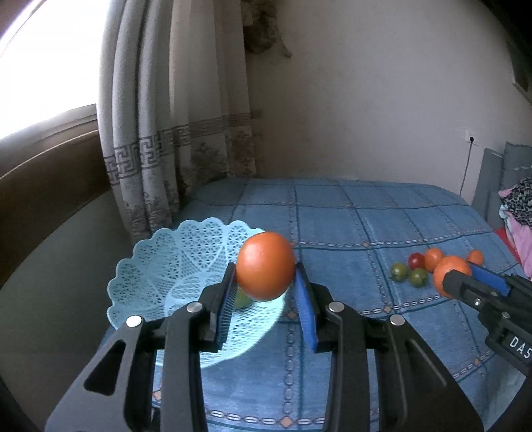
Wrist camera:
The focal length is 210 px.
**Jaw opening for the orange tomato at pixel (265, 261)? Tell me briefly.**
3.3 centimeters wide.

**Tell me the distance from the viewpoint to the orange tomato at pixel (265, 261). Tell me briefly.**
10.7 centimeters or so.

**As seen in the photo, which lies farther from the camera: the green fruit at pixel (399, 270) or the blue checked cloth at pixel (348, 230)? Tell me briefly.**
Probably the blue checked cloth.

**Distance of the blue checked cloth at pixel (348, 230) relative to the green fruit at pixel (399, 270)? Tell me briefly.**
Just about 13.3 centimeters.

